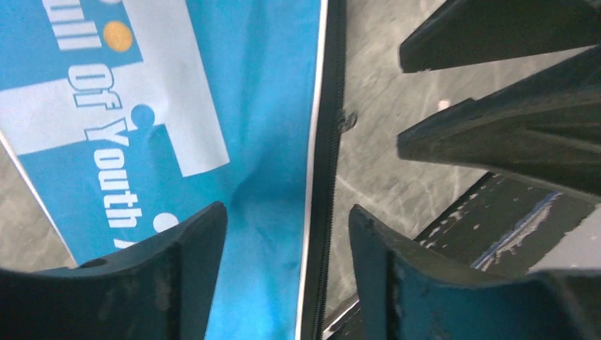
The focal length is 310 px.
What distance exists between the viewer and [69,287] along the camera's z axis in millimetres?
49

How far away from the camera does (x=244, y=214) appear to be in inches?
6.62

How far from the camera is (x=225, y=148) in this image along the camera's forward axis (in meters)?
0.156

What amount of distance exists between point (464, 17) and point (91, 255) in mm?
200

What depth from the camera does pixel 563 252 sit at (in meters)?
0.294

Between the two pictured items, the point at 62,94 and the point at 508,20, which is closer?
the point at 508,20

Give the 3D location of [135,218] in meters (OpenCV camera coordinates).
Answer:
(-0.084, 0.024, 0.155)

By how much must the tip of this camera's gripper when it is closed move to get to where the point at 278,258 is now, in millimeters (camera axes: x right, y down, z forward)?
(-6, 33, 30)

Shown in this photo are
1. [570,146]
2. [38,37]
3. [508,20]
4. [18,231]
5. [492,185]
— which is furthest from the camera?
[492,185]

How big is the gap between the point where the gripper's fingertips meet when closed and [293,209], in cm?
2.4

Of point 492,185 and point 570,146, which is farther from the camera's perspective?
point 492,185

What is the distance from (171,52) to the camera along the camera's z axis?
5.44 inches

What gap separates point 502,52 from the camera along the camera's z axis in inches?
4.62

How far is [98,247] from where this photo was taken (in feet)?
0.515

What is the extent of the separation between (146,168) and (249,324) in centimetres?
11.1

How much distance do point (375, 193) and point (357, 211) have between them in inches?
3.74

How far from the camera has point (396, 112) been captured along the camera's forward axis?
20.9 cm

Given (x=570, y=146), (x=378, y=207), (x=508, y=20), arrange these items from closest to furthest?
(x=570, y=146), (x=508, y=20), (x=378, y=207)

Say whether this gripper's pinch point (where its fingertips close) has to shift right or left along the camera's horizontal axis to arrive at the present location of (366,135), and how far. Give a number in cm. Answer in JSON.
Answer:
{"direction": "right", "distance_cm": 5.2}

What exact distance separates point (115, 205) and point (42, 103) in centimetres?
5.5

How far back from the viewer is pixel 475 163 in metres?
0.098

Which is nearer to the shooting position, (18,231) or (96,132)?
(96,132)

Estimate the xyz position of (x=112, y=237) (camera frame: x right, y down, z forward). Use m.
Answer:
(-0.096, 0.034, 0.156)

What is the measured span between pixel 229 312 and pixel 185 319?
0.090 m

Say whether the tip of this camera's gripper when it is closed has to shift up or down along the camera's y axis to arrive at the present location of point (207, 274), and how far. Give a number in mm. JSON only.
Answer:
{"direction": "down", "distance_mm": 24}

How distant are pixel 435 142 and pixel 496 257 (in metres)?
0.238

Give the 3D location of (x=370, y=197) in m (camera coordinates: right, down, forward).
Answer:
(0.052, 0.019, 0.224)
